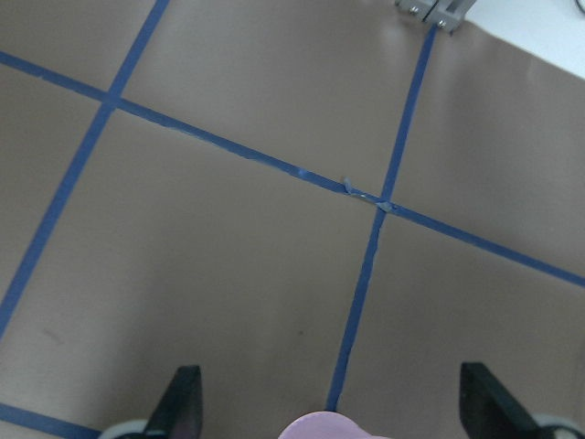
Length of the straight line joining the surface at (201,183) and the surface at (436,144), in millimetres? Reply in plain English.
Straight-line distance, the surface at (201,183) to the surface at (436,144): 226 mm.
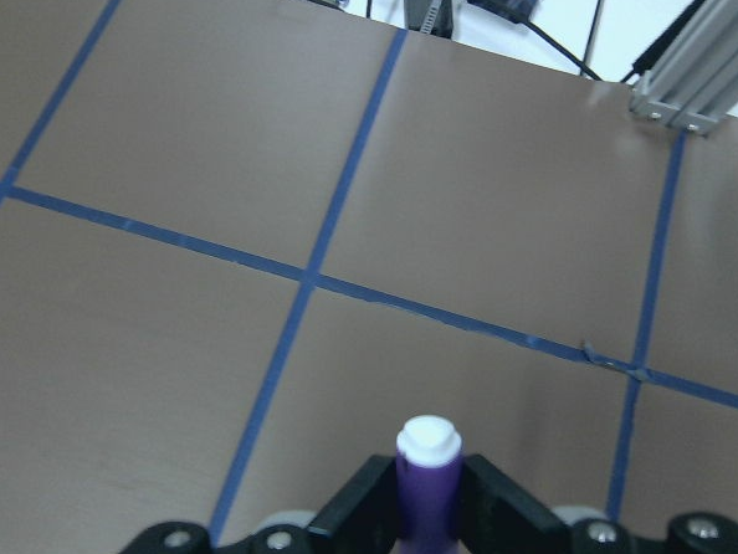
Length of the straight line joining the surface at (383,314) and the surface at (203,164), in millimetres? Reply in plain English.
Straight-line distance, the surface at (383,314) to the surface at (203,164): 182 mm.
